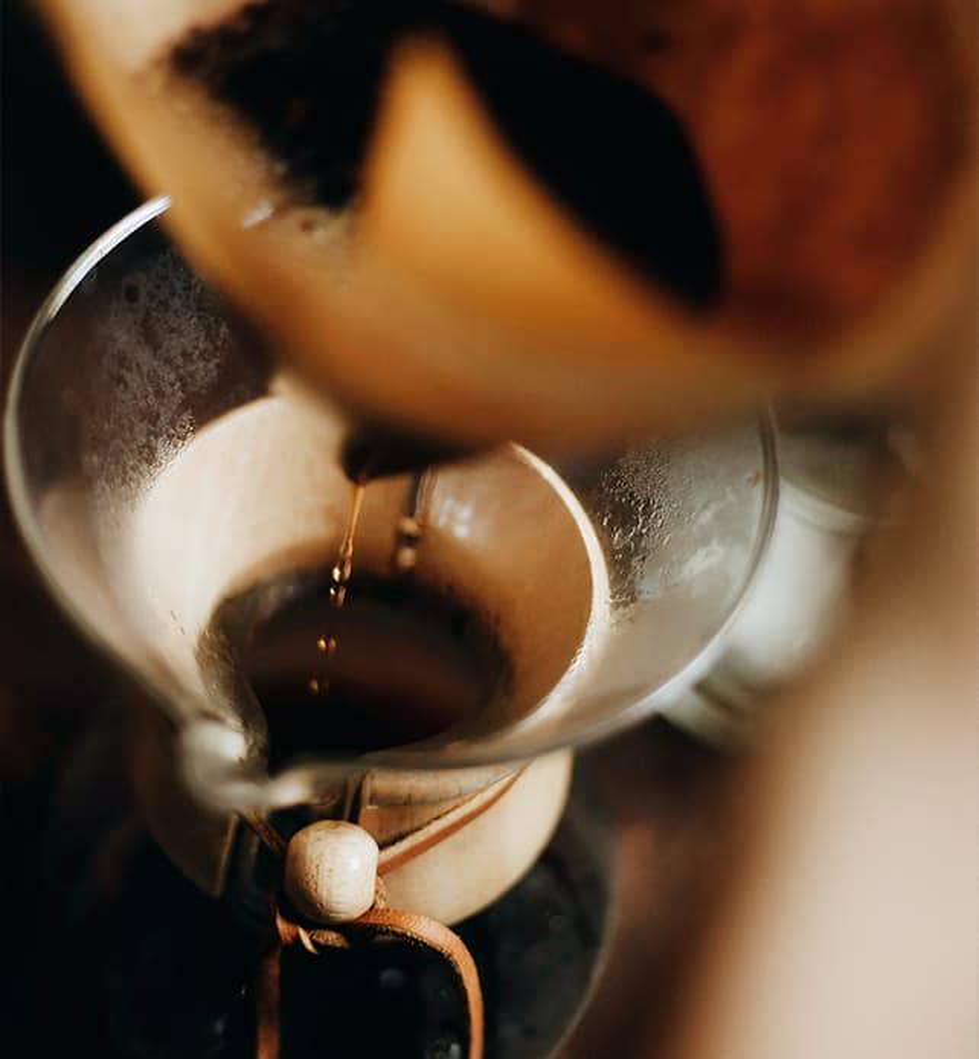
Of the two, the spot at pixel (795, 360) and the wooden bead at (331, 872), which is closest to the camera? the spot at pixel (795, 360)
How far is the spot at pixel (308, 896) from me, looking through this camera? 35.5 cm
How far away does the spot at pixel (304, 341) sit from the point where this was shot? 32.5 cm
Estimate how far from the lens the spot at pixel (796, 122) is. 28.8 cm
